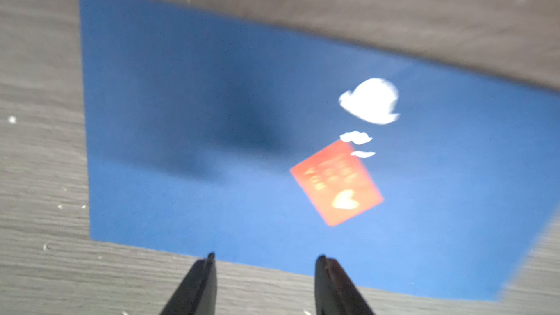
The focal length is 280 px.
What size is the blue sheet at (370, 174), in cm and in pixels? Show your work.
True span ≈ 21.7 cm
Endpoints: (85, 110), (552, 216)
Span in the image = √((552 - 85)² + (216 - 110)²) = 479 px
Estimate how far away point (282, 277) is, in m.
0.145
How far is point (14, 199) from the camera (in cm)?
12.5
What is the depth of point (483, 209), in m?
0.130
